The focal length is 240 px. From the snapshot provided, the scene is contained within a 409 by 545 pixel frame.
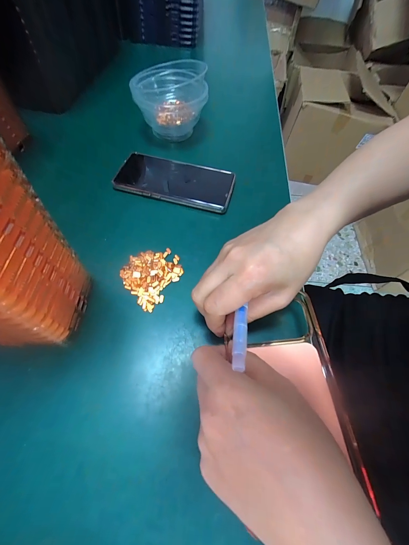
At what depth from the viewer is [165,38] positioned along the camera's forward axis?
0.558 m

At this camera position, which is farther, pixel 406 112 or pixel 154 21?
pixel 406 112

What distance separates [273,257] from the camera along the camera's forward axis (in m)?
0.178

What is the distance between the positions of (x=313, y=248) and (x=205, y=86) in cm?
32.1

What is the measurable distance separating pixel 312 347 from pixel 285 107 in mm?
2069

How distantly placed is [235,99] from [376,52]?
2193mm

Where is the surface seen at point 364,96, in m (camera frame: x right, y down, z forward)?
(0.941, -1.034, 1.385)

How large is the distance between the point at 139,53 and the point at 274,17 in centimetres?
151.6

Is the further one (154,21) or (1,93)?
(154,21)

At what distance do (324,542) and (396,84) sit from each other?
2309 millimetres

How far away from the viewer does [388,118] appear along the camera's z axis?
128.5 centimetres

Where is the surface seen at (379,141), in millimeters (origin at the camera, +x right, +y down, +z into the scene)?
(190, -142, 256)

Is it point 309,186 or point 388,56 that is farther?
point 388,56

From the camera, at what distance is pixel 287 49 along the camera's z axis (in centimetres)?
165.8

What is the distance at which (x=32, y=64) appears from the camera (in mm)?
350

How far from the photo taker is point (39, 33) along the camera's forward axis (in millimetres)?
336

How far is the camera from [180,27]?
0.550m

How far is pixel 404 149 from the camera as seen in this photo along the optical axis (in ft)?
0.798

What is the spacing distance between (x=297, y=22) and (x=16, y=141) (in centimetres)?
227.6

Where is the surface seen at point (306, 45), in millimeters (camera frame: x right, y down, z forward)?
(763, -1707, 1768)

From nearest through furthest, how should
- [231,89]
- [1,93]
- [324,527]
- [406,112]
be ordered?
[324,527], [1,93], [231,89], [406,112]

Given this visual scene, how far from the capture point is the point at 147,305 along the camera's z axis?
0.792 ft

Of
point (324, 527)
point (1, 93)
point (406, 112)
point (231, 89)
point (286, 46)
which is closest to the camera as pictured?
point (324, 527)
